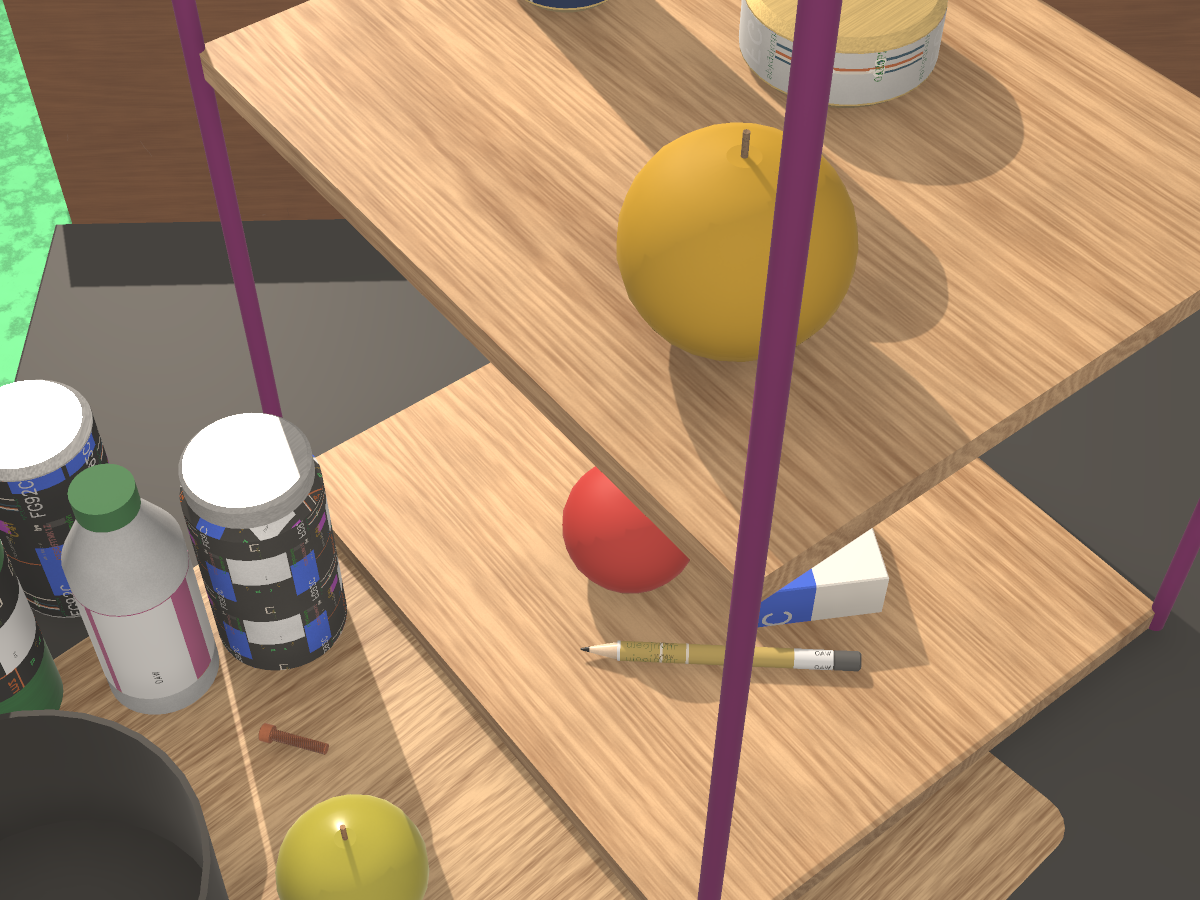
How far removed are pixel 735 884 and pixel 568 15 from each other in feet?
1.321

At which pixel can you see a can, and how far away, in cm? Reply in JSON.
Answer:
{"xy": [40, 481], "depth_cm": 80.2}

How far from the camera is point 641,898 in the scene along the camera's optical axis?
77.8cm

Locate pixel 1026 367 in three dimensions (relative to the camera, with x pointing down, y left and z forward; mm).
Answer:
(-30, -153, 597)

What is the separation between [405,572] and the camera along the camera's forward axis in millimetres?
891

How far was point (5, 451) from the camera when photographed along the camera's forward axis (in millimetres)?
803

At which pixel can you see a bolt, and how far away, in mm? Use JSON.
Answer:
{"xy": [290, 739], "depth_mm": 832}

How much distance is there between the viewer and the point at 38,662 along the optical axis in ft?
2.684

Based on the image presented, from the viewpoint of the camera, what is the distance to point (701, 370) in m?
0.596

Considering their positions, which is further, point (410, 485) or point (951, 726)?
point (410, 485)

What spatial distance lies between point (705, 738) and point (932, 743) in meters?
0.112

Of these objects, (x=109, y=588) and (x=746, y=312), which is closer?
(x=746, y=312)

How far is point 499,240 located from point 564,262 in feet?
0.091

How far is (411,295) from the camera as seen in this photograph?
1.049 meters

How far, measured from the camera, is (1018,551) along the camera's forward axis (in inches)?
35.53

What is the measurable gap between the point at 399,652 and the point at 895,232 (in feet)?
1.216

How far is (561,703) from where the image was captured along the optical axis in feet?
2.752

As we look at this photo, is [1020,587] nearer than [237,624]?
No

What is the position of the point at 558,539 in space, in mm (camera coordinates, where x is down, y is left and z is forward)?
(49, 23, 906)
